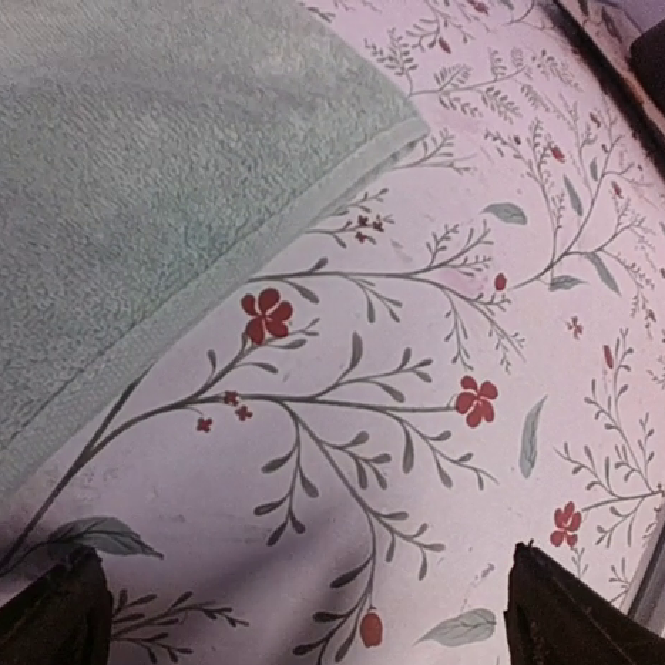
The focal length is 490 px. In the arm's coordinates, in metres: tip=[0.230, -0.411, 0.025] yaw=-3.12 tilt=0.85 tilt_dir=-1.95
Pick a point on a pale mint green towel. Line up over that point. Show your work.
Pale mint green towel: at (80, 167)
Spot straight below the gripper: (275, 566)
Offset right in the image: about -0.061 m
Offset up in the image: about 0.101 m
Image right, in the arm's axes = (cos(yaw), sin(yaw)) = (cos(-3.12), sin(-3.12)) = (-1.000, -0.022)
Image up, in the arm's axes = (-sin(yaw), cos(yaw)) = (0.022, -1.000)
Move = offset right * image right + offset up * image up = -0.061 * (-1.000, -0.022) + 0.101 * (0.022, -1.000) = (0.063, -0.100) m
Target = tip + move = (0.230, -0.411) + (0.063, -0.100) = (0.293, -0.511) m
Distance to move = sqrt(0.063^2 + (-0.100)^2) = 0.118 m
Already lined up (within 0.02 m)? 0.118 >= 0.02, so no
